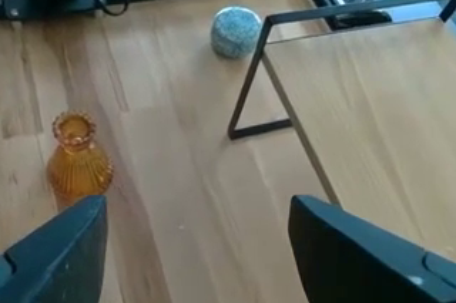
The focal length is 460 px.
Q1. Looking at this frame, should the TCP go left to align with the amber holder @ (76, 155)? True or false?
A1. True

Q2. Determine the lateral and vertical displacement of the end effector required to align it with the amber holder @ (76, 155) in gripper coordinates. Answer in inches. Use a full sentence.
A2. The in-plane displacement from the gripper axis to the amber holder @ (76, 155) amounts to 3.7 inches to the left and 4.8 inches down.

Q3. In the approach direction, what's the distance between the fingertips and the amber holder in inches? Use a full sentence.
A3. Projected onto the approach axis, the distance from the fingertips to the amber holder comes to 12.3 inches.

